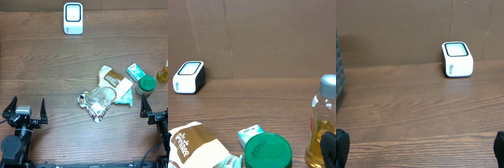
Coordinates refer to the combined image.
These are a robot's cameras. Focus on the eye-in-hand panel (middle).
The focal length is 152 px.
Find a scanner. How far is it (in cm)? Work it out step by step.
Position in the image: (188, 77)
Edge pixels: (173, 77), (205, 77)
Apparent span = 205 - 173 = 32 px
Physical span ≈ 11.6 cm
Distance from the camera = focal length × physical span / apparent span = 152 × 11.6 / 32 = 55.1 cm
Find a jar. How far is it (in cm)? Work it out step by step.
Position in the image: (267, 150)
Edge pixels: (244, 150), (291, 150)
Apparent span = 291 - 244 = 47 px
Physical span ≈ 6.5 cm
Distance from the camera = focal length × physical span / apparent span = 152 × 6.5 / 47 = 21.0 cm
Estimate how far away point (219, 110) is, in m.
0.446
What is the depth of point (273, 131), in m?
0.353
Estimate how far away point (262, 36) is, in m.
0.566
